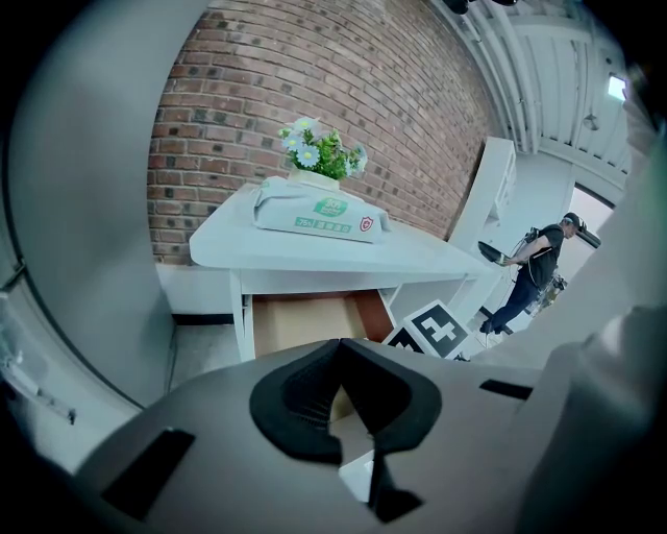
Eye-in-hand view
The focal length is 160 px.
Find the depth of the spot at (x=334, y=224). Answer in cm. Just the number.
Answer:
17.3
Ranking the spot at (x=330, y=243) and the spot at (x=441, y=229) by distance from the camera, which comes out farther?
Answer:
spot at (x=441, y=229)
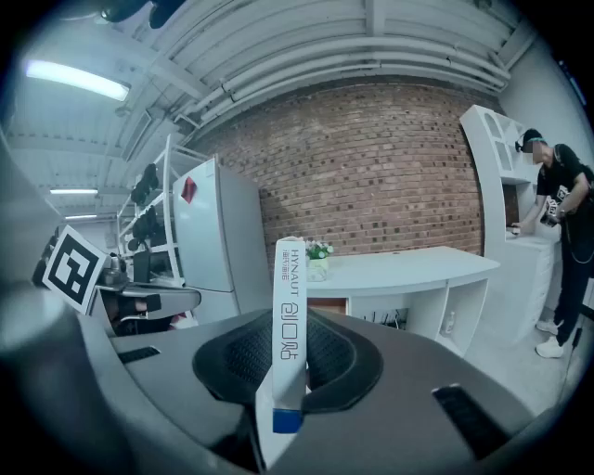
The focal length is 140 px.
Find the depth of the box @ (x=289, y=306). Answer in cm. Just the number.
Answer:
9.0
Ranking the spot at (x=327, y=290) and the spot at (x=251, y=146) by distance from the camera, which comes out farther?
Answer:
spot at (x=251, y=146)
